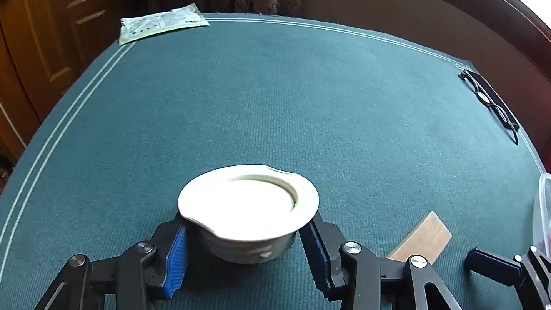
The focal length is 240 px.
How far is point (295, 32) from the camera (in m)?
0.332
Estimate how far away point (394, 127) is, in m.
0.198
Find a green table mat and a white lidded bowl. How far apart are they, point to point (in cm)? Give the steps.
Green table mat: at (247, 94), depth ≈ 22.0 cm
White lidded bowl: at (248, 210), depth ≈ 10.2 cm
Gap in the image plane ≈ 7.4 cm
Depth gap = 22.0 − 10.2 = 11.8 cm
Distance = √(gap in the image plane² + depth gap²) = √(7.4² + 11.8²) = 13.9 cm
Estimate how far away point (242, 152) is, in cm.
17.3
